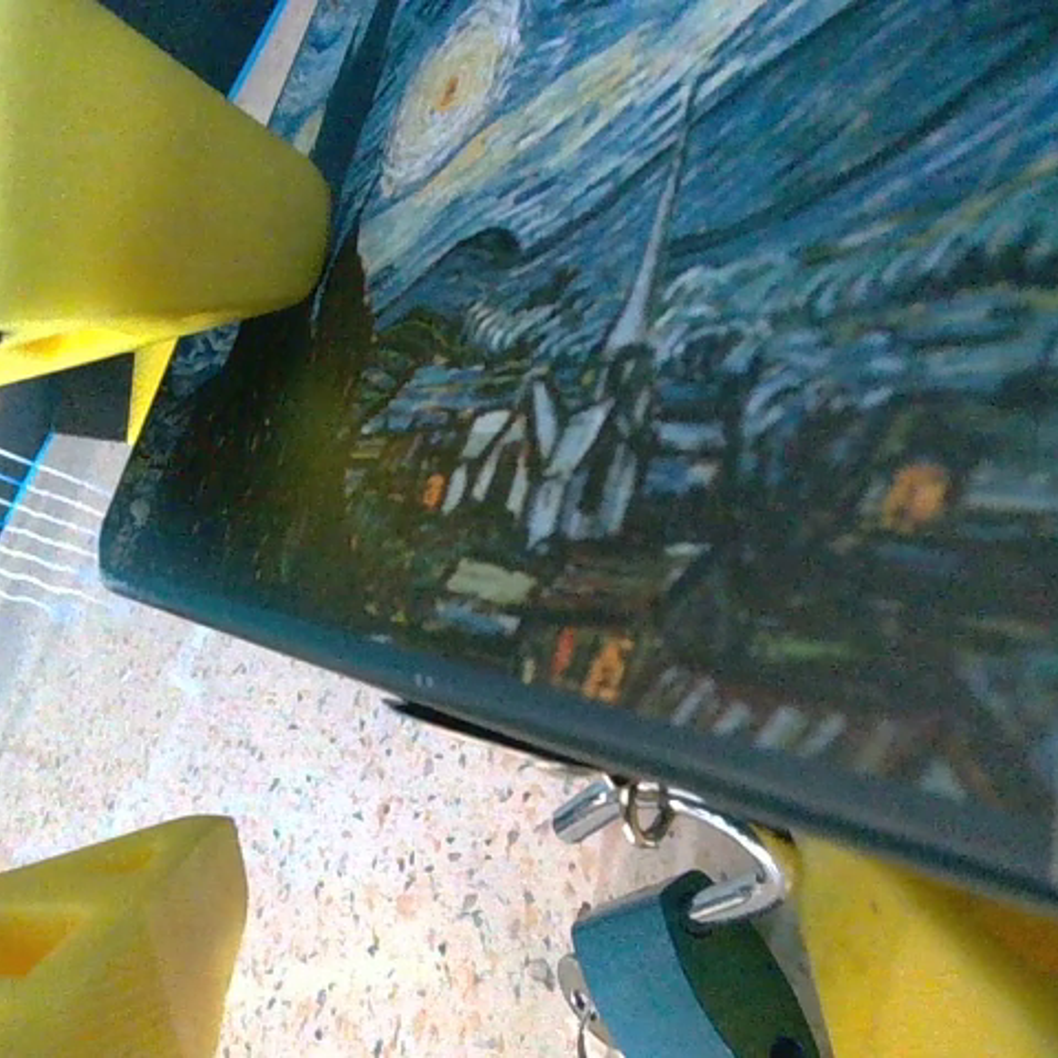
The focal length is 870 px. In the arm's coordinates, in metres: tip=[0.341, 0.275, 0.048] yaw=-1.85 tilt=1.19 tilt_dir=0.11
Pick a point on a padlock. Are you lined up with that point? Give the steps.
Padlock: at (671, 986)
Where the gripper would land if lowered vertically: (640, 885)
Error right in the picture ≈ 0.002 m
Error up in the picture ≈ -0.011 m
Picture right, in the arm's axes = (cos(yaw), sin(yaw)) = (cos(-1.85), sin(-1.85)) = (-0.276, -0.961)
Picture up, in the arm's axes = (-sin(yaw), cos(yaw)) = (0.961, -0.276)
Move = error right × picture right + error up × picture up = 0.002 × (-0.276, -0.961) + (-0.011) × (0.961, -0.276) = (-0.011, 0.001) m
New position = tip + move = (0.341, 0.275) + (-0.011, 0.001) = (0.330, 0.276) m
Distance to move = √((-0.011)² + 0.001²) = 0.011 m
Lined up (within 0.02 m)? 0.011 < 0.02, so yes
